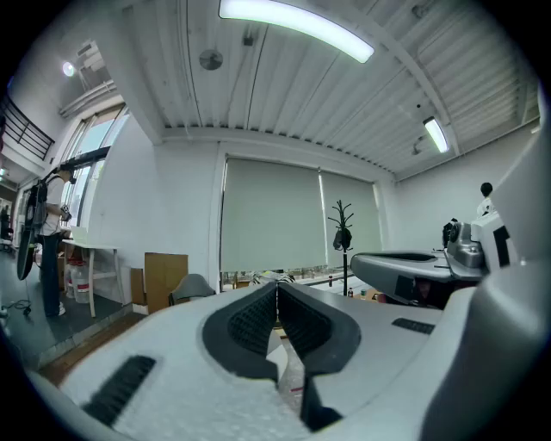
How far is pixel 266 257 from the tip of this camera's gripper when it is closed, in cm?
184.3

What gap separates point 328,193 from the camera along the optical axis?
7.808 feet

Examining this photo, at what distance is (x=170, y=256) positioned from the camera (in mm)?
1333

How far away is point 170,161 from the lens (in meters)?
1.511

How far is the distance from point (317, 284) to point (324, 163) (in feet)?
7.379

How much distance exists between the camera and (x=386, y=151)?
6.958 ft

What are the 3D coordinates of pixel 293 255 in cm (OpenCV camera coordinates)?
(26.2, 54.1, 199.3)

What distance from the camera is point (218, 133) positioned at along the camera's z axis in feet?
5.493

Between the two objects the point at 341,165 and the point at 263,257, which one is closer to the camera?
the point at 263,257

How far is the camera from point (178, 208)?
1479 mm

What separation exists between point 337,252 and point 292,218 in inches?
42.27

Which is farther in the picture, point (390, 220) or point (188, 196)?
point (390, 220)

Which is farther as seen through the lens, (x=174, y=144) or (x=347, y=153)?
(x=347, y=153)

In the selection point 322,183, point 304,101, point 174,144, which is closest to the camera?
point 304,101

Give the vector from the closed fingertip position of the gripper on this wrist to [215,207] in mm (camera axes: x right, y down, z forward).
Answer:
(-811, -238, 1508)

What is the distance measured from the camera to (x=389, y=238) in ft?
8.216

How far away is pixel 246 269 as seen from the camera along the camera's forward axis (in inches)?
70.18

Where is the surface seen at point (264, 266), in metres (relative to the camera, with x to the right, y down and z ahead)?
(-0.173, 0.674, 1.853)

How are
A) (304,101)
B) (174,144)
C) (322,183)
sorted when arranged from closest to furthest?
(304,101) → (174,144) → (322,183)

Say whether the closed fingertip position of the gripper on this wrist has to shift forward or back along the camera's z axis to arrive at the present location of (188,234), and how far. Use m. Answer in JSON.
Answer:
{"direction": "forward", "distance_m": 1.360}

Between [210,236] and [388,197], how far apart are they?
4034 millimetres

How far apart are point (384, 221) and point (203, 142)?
4092mm

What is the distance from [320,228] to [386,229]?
191.5 cm

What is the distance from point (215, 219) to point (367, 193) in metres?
3.250

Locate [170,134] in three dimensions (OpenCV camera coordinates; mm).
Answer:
(-1649, -1341, 1452)

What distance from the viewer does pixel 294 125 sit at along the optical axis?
1.725 m

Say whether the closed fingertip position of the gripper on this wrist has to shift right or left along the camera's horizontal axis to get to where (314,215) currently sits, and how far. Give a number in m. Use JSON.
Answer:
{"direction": "right", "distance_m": 0.659}
